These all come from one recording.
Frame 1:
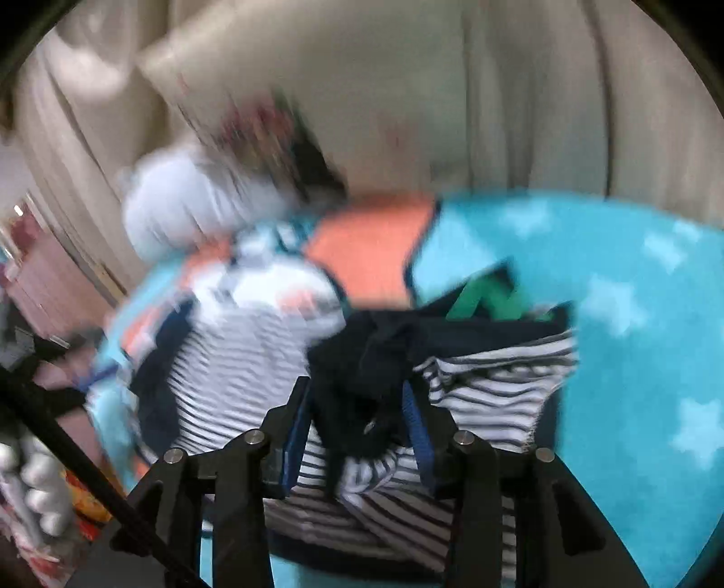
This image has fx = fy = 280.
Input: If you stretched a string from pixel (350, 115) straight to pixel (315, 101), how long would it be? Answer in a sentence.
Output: The estimated distance from pixel (315, 101) to pixel (350, 115) is 1.3 inches.
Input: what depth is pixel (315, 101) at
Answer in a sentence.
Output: The scene depth at pixel (315, 101) is 7.1 inches.
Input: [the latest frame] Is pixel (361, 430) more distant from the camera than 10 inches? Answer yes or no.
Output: no
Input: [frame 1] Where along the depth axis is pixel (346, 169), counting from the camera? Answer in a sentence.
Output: Pixel (346, 169) lies at roughly 9.8 inches from the camera.
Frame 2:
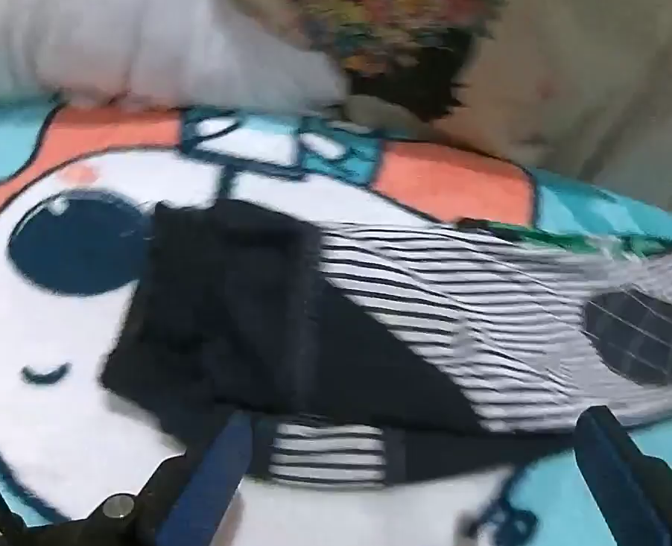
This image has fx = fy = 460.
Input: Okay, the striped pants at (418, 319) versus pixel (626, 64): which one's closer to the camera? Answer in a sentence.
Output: Of the striped pants at (418, 319) and pixel (626, 64), the camera is closer to the striped pants at (418, 319).
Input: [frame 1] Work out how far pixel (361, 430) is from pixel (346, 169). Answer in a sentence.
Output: The actual distance between pixel (361, 430) and pixel (346, 169) is close to 9.3 inches.
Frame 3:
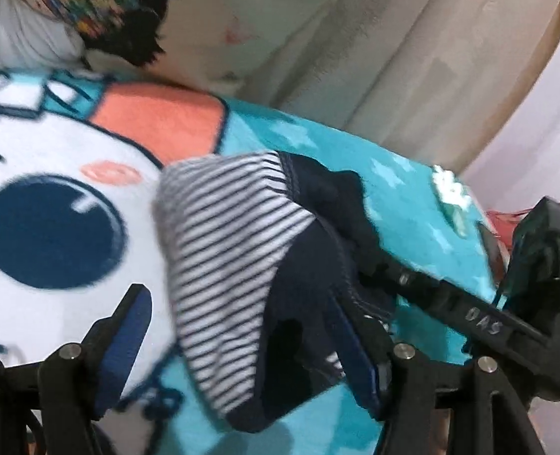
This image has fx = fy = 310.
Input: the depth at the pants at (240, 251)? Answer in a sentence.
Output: The image puts the pants at (240, 251) at a depth of 6.3 inches.
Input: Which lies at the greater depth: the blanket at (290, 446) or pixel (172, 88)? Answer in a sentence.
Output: Between the blanket at (290, 446) and pixel (172, 88), the one lying at greater depth is pixel (172, 88).
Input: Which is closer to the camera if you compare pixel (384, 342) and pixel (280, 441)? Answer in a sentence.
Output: Of pixel (384, 342) and pixel (280, 441), the camera is closer to pixel (384, 342).
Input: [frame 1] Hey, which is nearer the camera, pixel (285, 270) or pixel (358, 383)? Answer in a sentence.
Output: From the camera's viewpoint, the closer of pixel (285, 270) and pixel (358, 383) is pixel (358, 383).
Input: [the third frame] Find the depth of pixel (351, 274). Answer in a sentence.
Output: The distance between the lens and pixel (351, 274) is 7.1 inches.
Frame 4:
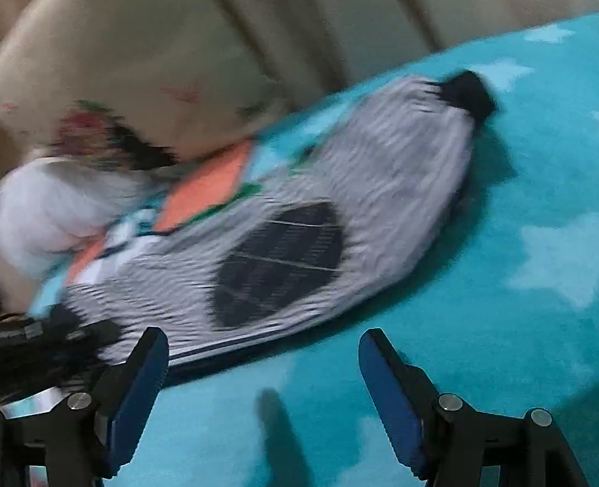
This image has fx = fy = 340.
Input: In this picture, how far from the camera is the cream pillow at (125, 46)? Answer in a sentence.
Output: From where the picture was taken, the cream pillow at (125, 46) is about 8.5 inches away.
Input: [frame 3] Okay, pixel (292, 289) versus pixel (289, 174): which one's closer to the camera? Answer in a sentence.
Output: In the comparison between pixel (292, 289) and pixel (289, 174), the closer to the camera is pixel (292, 289).
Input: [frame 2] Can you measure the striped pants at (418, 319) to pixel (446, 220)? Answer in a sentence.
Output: The striped pants at (418, 319) and pixel (446, 220) are 4.4 inches apart.
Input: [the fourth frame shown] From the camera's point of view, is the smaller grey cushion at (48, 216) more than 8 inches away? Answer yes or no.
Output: yes
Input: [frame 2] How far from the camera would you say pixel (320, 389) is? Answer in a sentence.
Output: The camera sees pixel (320, 389) at a depth of 6.8 inches.
